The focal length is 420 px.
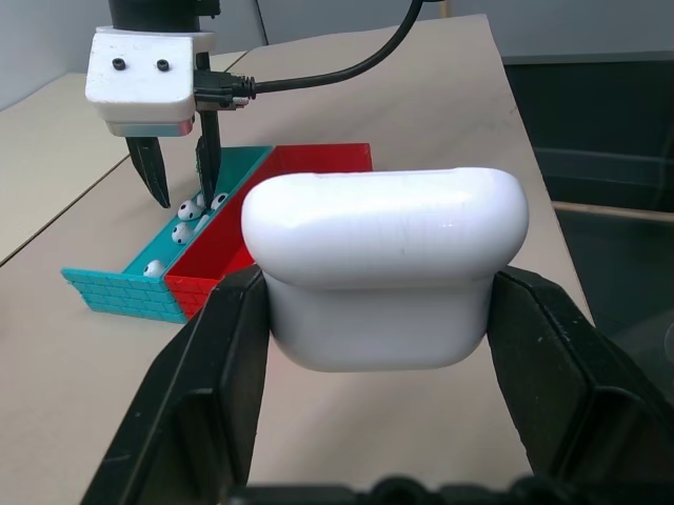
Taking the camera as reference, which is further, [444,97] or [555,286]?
[444,97]

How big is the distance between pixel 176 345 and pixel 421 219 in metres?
0.046

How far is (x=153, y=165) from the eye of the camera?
266 millimetres

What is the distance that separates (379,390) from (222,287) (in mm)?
103

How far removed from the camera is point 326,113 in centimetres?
42.1

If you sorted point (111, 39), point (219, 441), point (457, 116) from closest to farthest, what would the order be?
point (219, 441) → point (111, 39) → point (457, 116)

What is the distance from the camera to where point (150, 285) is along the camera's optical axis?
21.1 cm

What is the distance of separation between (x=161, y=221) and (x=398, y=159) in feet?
0.606

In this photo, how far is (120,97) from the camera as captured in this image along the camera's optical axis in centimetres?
18.6

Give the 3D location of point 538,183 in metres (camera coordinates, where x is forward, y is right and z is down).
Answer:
(0.268, 0.131, -0.046)

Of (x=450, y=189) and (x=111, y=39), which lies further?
(x=111, y=39)

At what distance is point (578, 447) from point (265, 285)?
0.062 metres

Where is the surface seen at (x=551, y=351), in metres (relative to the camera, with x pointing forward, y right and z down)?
(0.068, 0.035, 0.016)

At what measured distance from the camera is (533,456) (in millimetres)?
73

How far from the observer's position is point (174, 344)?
6.9 cm

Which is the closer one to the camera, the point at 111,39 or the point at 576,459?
the point at 576,459

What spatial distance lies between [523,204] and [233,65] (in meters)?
0.661

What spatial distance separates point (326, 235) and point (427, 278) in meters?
0.020

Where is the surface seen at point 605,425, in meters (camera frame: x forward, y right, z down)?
(0.061, 0.040, 0.026)

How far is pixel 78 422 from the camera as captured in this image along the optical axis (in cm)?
18.5

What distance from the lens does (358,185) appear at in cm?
7.6

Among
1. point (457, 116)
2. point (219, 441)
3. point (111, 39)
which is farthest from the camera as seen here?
point (457, 116)

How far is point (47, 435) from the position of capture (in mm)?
183
